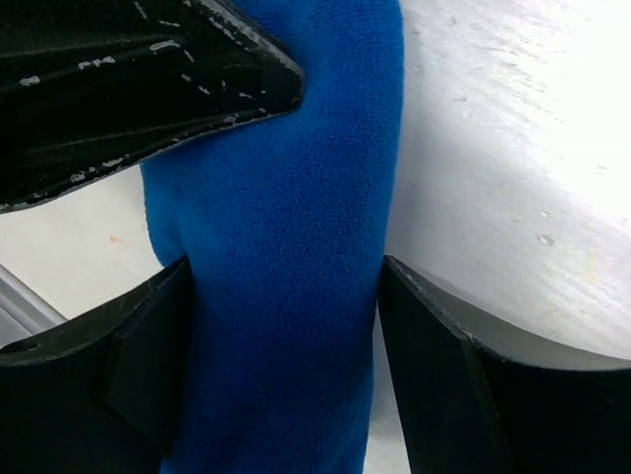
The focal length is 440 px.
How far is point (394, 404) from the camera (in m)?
0.163
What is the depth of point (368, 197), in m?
0.118
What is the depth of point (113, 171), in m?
0.103
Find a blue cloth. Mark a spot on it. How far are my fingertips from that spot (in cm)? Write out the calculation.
Where the fingertips would meet: at (288, 266), depth: about 14.9 cm
Blue cloth: at (274, 205), depth: about 11.6 cm
Forward = object depth - fingertip depth = 11.6 - 14.9 = -3.3 cm
Right of the fingertips: about -0.3 cm
Down from the fingertips: about -2.0 cm
Distance = sqrt(forward^2 + right^2 + down^2) = sqrt((-3.3)^2 + (-0.3)^2 + (-2.0)^2) = 3.9 cm
